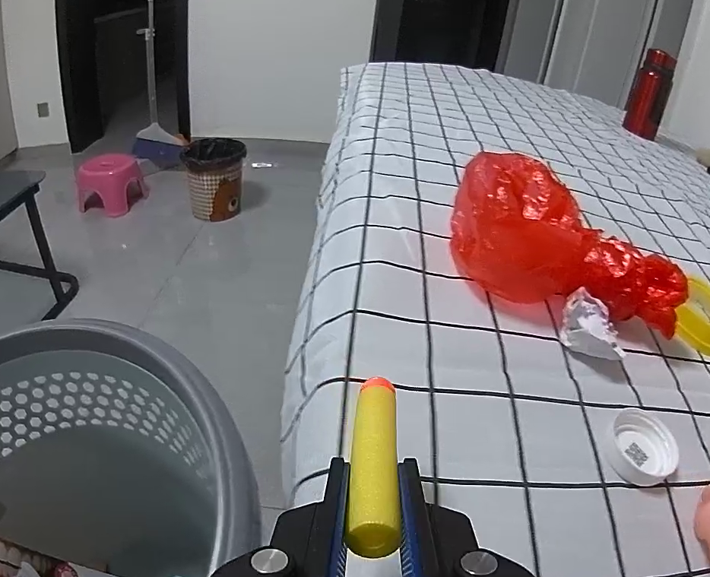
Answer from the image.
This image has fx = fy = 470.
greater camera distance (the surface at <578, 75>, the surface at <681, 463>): the surface at <578, 75>
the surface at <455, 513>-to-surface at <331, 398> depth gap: 11 cm
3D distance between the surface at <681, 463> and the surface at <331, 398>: 18 cm
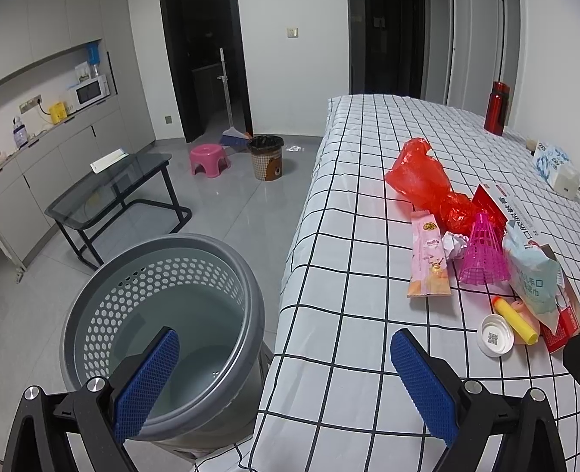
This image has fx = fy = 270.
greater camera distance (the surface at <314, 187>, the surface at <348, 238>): the surface at <314, 187>
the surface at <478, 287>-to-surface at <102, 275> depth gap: 8 cm
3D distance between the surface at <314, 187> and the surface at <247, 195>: 142 cm
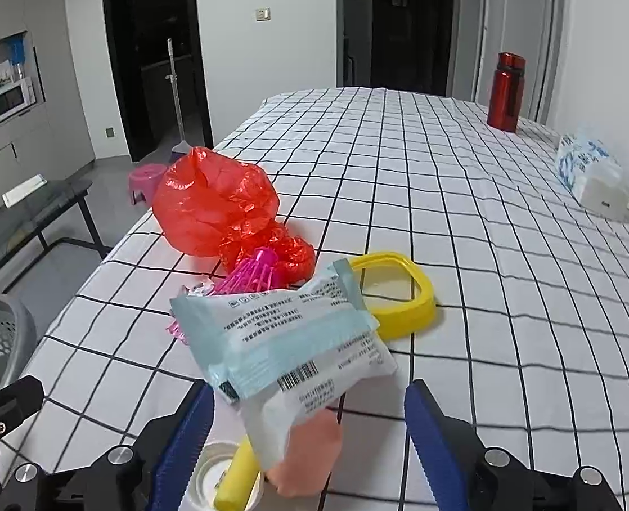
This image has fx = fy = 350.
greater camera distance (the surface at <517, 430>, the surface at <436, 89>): the surface at <436, 89>
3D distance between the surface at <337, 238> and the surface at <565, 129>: 110 cm
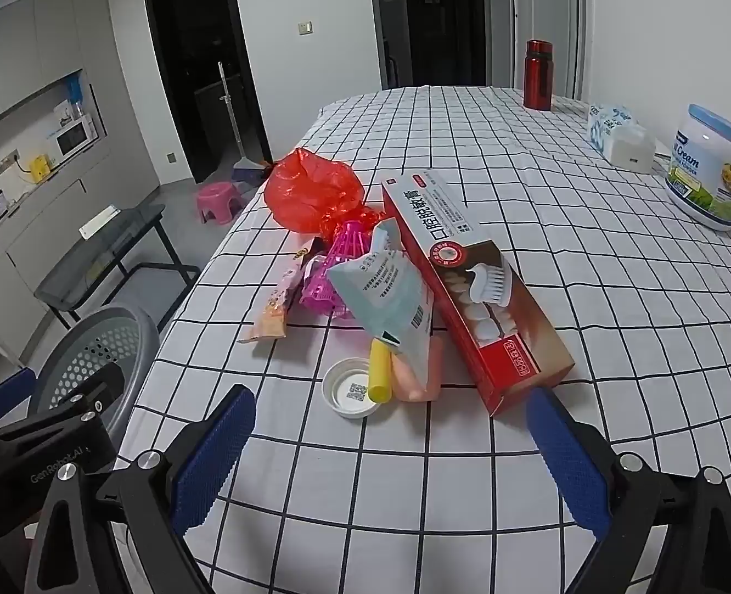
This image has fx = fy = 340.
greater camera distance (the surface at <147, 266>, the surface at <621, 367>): the surface at <147, 266>
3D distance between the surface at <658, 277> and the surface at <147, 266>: 229 cm
